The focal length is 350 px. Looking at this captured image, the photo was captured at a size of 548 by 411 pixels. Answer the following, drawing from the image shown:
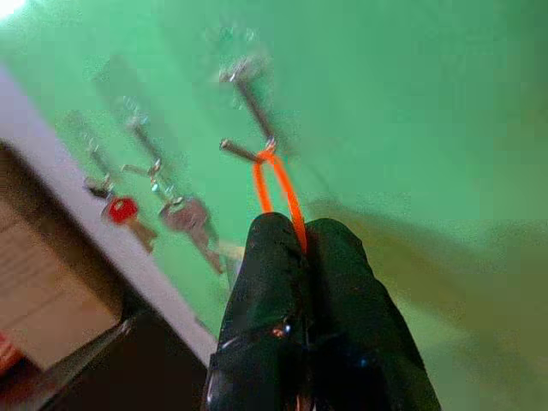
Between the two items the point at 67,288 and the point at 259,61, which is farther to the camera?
the point at 67,288

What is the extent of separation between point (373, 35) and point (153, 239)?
0.816 ft

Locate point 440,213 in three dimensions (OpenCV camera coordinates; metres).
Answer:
(0.037, 0.003, 0.077)

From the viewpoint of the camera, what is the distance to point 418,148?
0.072m

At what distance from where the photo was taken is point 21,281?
0.599 metres

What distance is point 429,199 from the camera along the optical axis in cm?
7.7

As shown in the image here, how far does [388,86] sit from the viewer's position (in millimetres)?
67

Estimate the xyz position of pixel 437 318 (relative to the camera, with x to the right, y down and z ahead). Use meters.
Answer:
(0.047, 0.033, 0.098)

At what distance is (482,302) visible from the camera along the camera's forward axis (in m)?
0.086

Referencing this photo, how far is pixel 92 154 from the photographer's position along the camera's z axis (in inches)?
9.81

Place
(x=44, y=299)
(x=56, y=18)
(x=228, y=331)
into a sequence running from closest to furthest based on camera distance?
(x=228, y=331)
(x=56, y=18)
(x=44, y=299)

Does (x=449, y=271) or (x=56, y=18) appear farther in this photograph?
(x=56, y=18)

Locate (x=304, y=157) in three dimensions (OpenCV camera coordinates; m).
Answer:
(0.008, -0.012, 0.095)

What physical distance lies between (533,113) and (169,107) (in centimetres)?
10.7

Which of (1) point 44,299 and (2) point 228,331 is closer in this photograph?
(2) point 228,331

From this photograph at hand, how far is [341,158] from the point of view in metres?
0.086

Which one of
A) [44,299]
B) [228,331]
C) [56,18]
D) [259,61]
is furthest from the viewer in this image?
[44,299]

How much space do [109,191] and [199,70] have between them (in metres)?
0.211

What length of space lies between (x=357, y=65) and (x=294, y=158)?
35 millimetres

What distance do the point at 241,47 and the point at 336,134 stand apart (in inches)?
1.23

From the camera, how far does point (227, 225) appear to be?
158 millimetres

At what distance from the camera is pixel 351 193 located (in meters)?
0.091
